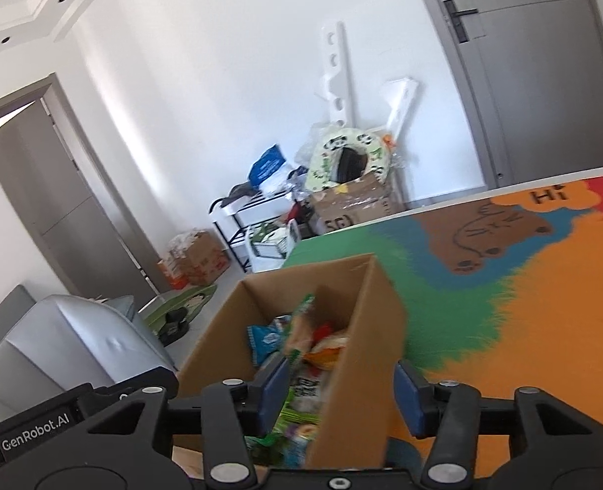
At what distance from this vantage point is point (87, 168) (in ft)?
8.04

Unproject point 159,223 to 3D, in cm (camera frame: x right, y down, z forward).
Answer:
(-112.4, -18.3, 279.7)

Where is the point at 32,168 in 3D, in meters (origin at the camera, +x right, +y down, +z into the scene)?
(-1.999, -0.611, 2.179)

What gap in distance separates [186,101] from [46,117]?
49.31 inches

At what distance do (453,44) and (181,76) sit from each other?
159.4 centimetres

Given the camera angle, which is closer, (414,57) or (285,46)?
(414,57)

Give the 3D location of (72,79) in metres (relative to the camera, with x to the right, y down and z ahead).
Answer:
(-1.779, -1.300, 2.256)

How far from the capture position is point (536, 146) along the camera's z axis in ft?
5.35

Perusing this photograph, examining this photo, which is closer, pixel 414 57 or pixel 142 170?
pixel 414 57

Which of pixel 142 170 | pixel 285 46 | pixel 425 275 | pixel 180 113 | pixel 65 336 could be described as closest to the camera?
pixel 425 275

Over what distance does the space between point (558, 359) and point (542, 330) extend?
39 mm

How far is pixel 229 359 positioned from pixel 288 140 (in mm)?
1915

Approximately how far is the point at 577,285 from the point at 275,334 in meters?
0.32

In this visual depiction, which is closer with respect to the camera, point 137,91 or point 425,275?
point 425,275

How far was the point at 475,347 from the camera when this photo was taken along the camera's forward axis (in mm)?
306

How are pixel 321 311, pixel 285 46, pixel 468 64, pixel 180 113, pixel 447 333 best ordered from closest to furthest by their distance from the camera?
pixel 447 333, pixel 321 311, pixel 468 64, pixel 285 46, pixel 180 113

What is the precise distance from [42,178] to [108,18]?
1228 mm

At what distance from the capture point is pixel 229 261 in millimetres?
2744

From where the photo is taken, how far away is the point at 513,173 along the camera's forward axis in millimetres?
1754

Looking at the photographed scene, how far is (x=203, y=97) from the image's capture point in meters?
2.14

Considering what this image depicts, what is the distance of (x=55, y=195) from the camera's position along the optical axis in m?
2.33

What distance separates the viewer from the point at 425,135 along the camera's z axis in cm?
183.5

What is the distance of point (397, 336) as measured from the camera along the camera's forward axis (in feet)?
1.00
